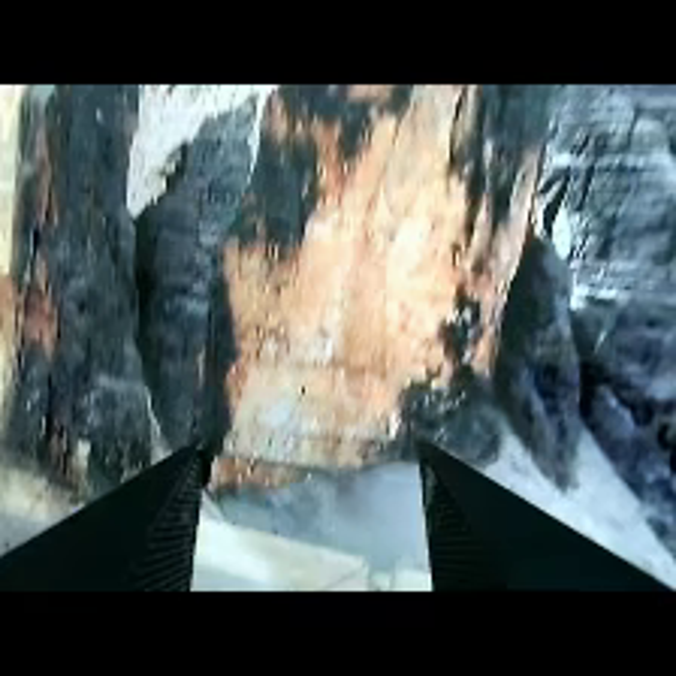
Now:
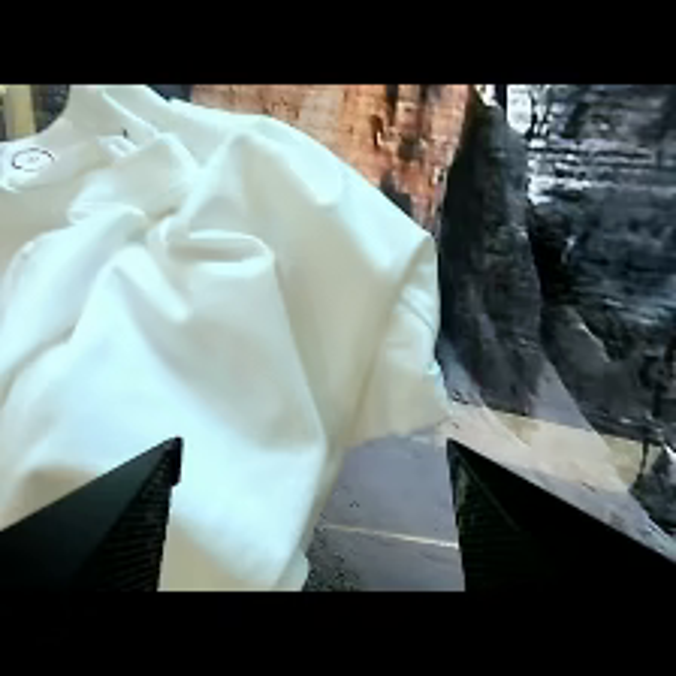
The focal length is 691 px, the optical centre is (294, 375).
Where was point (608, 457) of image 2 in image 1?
[637, 509]
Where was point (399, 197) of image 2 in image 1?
[471, 303]
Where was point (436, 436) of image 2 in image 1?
hidden
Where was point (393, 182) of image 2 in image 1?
[466, 293]
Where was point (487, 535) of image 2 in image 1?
on the gripper
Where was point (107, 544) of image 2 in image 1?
on the gripper
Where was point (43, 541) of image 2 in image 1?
on the gripper
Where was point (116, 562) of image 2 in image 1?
on the gripper
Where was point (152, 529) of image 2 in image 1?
on the gripper
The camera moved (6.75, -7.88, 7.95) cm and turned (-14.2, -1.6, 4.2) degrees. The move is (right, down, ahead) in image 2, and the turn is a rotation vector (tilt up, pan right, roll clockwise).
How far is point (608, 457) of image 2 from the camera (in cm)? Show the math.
Same point in image 1: (637, 509)
Lens distortion: small
With the camera's turn undone = (637, 509) rotated by (14.2, 1.6, -4.2) degrees = (660, 311)
Disparity in y = 311 - 457 = -146 px
Pixels from centre = 311 - 375 = -64 px
Depth = (focal length * move down - pixels from centre * move ahead) / disparity = (691 * (-7.88) - (-64) * 7.95) / (-146) = (-5445.08 - (-508.8)) / (-146) = -4936.28 / (-146) = 33.8 cm
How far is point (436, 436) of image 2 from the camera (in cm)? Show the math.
Same point in image 1: hidden, so can't triangulate
Estimated depth ≈ 36.6 cm
